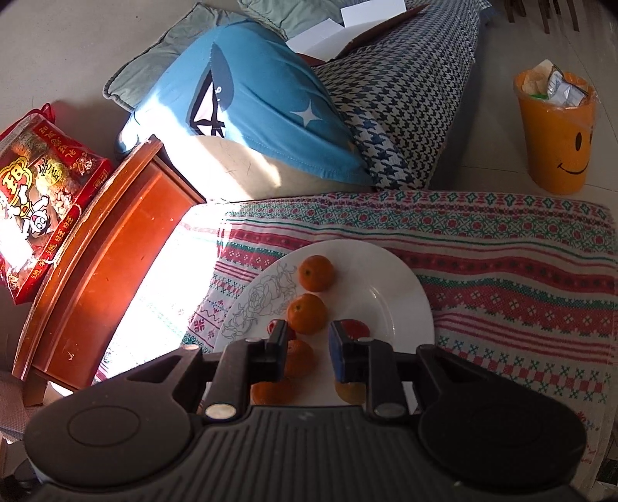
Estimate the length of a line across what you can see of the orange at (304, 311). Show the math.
Actual size ≈ 3.2 cm
Opposite edges: (296, 298), (318, 332)
Size in the image = √((318 − 296)² + (332 − 298)²) = 40 px
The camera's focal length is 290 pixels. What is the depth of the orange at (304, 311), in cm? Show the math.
Depth = focal length × actual size / size in the image = 290 × 3.2 / 40 = 23.2 cm
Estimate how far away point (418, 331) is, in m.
0.174
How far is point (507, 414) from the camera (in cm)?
4.6
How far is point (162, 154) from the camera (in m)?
0.435
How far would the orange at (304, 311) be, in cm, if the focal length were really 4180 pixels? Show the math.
Depth = focal length × actual size / size in the image = 4180 × 3.2 / 40 = 334.4 cm
